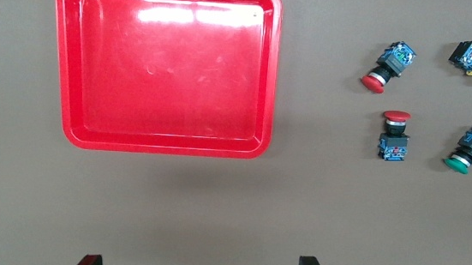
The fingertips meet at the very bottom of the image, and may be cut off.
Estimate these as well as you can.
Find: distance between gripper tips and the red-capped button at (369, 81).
approx. 44.2 centimetres
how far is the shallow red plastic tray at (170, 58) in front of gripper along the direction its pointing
approx. 37.6 centimetres
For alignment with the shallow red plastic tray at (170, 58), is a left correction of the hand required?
yes
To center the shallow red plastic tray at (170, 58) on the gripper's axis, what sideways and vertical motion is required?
7.4 centimetres left, then 15.4 centimetres up
